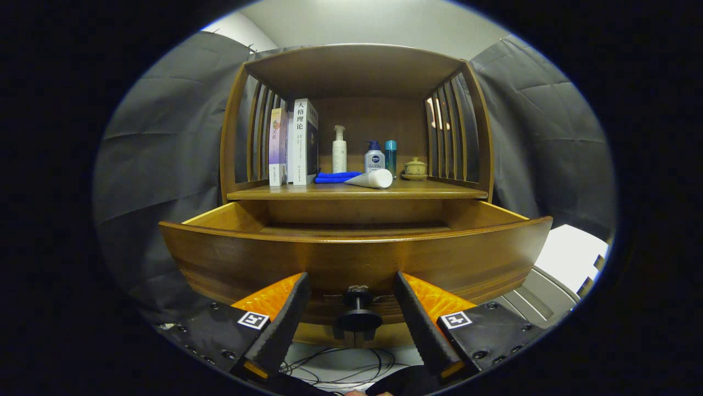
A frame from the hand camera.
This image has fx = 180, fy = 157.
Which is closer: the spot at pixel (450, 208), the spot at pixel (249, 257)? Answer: spot at pixel (249, 257)
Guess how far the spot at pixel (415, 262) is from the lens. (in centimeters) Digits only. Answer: 14.5
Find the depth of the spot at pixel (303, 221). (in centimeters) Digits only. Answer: 50.1
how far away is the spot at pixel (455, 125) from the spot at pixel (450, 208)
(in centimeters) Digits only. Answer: 26.9
